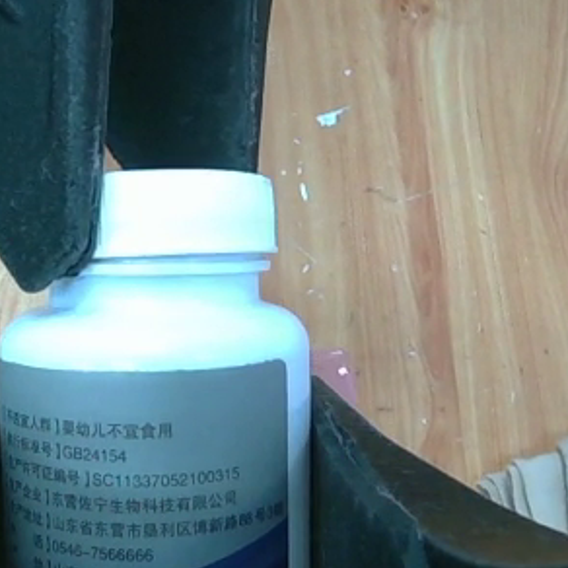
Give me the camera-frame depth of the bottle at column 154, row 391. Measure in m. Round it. Estimated at 0.10 m.
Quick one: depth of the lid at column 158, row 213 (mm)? I'd estimate 103 mm.
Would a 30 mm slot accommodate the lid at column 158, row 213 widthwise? Yes
